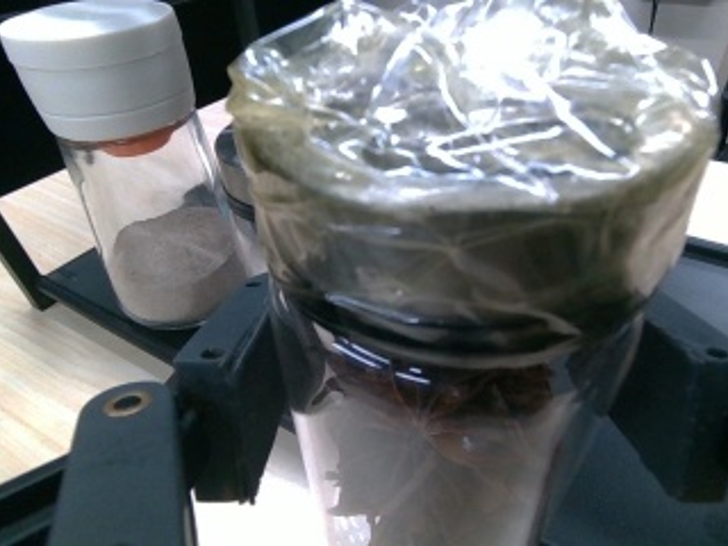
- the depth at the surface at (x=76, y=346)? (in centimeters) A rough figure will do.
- 25 cm
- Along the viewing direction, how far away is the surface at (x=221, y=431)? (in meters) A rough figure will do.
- 0.07 m
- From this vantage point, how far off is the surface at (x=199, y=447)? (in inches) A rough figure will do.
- 3 in
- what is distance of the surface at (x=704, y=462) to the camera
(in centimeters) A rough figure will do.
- 7 cm
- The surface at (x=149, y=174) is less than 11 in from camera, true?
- Yes
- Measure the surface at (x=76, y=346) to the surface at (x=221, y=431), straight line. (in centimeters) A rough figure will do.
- 22 cm
